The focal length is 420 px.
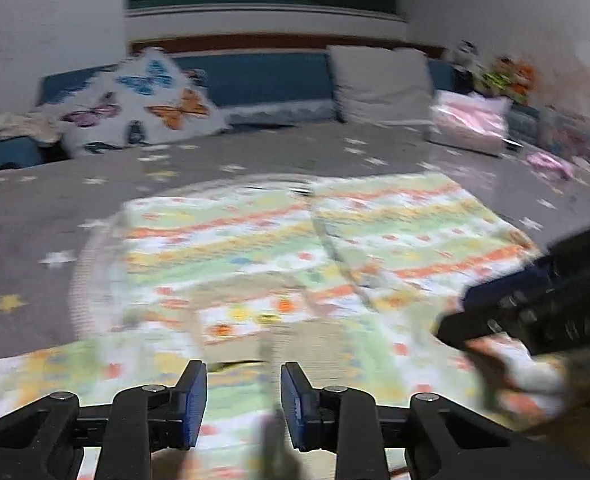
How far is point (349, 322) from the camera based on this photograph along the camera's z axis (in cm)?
23.2

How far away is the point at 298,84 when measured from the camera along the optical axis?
1.98 meters

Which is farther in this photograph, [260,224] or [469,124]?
[469,124]

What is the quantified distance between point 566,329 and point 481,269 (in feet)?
0.53

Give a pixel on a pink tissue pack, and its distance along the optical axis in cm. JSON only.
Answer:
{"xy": [471, 127], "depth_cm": 58.9}

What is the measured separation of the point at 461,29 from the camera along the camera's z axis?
2401 mm

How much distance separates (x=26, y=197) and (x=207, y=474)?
1.311 ft

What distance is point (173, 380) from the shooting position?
0.615 feet

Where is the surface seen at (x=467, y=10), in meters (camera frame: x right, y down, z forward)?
(1.175, -1.509, 2.302)

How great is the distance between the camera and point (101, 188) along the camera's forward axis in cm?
42.1

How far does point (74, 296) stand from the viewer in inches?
10.02

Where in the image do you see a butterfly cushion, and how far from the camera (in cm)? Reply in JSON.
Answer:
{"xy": [144, 105], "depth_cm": 144.6}

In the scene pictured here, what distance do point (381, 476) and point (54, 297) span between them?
26.0cm

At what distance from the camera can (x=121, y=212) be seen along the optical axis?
0.37 meters

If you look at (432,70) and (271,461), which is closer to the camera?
(271,461)

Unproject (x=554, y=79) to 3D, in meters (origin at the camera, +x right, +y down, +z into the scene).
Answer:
(1.452, -0.897, 1.875)

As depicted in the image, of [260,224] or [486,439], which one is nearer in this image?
[486,439]

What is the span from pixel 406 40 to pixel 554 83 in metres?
1.32

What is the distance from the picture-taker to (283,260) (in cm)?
30.4
